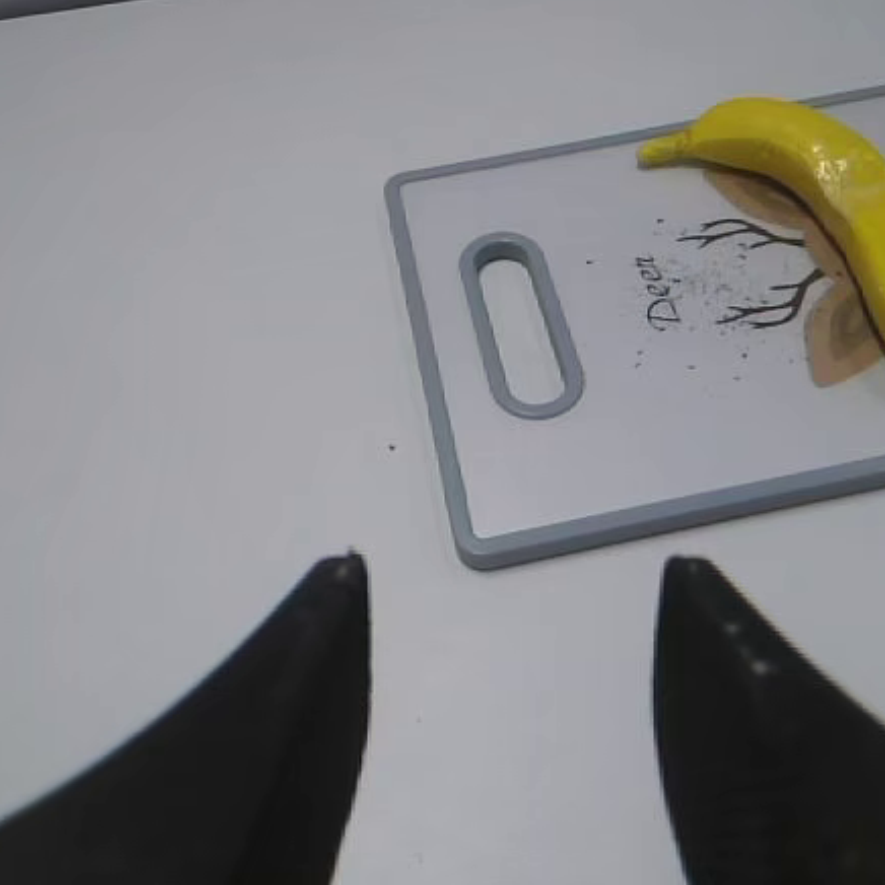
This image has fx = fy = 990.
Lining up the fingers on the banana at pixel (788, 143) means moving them 0.132 m to the right and 0.008 m up.
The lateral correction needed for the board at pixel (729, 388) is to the right.
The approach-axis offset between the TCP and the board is 0.285 m.
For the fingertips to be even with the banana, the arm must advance 0.374 m.
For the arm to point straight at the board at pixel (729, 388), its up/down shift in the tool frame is 0.081 m down.
